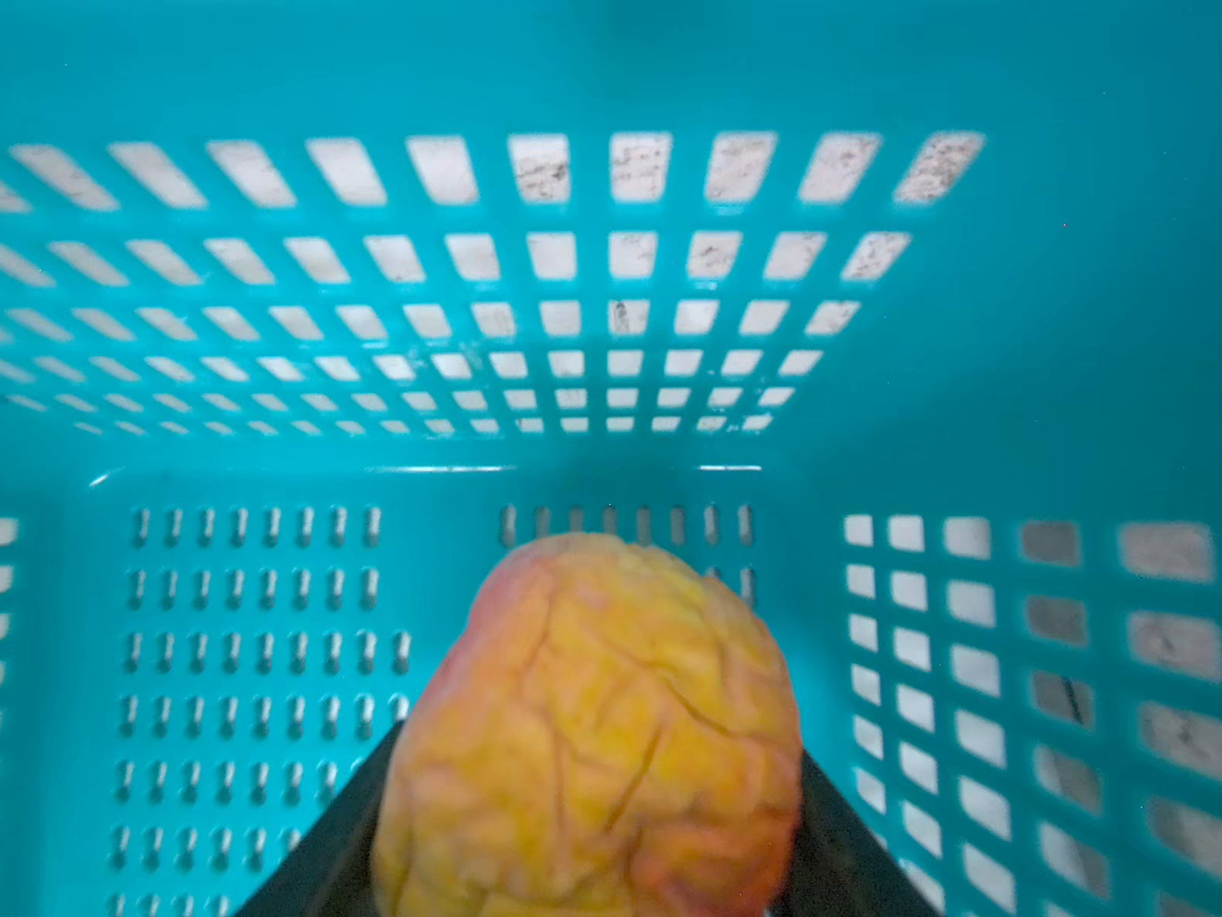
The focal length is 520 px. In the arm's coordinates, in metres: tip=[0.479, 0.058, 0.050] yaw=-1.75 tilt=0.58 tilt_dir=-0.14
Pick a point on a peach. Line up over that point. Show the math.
Peach: pixel (592, 718)
Spot straight below the gripper: (588, 752)
Offset right in the picture ~ 0.001 m
Offset up in the picture ~ 0.015 m
Picture right, in the arm's axes = (cos(yaw), sin(yaw)) = (cos(-1.75), sin(-1.75)) = (-0.178, -0.984)
Picture up, in the arm's axes = (-sin(yaw), cos(yaw)) = (0.984, -0.178)
Move = offset right * picture right + offset up * picture up = 0.001 * (-0.178, -0.984) + 0.015 * (0.984, -0.178) = (0.015, -0.004) m
New position = tip + move = (0.479, 0.058) + (0.015, -0.004) = (0.494, 0.054) m
Length of the move = sqrt(0.015**2 + (-0.004)**2) = 0.016 m
Lined up already (within 0.02 m)? 0.016 < 0.02, so yes
